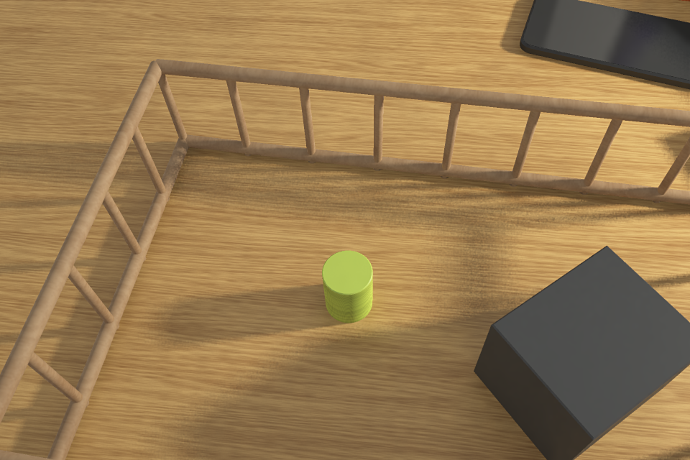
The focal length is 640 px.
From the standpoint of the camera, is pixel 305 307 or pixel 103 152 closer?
pixel 305 307

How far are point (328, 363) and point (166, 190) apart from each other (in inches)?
6.64

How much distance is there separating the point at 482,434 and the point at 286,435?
10.9cm

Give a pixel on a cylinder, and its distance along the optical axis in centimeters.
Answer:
(348, 286), 36.4 centimeters

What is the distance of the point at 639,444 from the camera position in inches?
13.73

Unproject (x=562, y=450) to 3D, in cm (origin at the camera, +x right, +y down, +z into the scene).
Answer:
(11.0, 11.1, 32.2)

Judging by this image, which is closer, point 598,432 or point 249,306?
point 598,432

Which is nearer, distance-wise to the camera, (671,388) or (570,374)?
(570,374)

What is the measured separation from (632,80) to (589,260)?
23.1cm

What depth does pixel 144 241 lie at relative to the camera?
1.378ft

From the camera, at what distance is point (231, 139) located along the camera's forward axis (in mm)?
466

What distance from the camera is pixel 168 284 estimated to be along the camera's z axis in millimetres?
413

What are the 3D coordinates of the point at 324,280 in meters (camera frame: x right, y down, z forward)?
(-0.012, 0.029, 0.367)

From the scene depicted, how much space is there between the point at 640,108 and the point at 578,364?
16.2 centimetres

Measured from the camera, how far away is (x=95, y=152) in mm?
476

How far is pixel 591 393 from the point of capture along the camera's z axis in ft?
0.978

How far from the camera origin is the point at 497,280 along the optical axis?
40.7cm

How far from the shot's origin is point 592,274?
0.332 metres
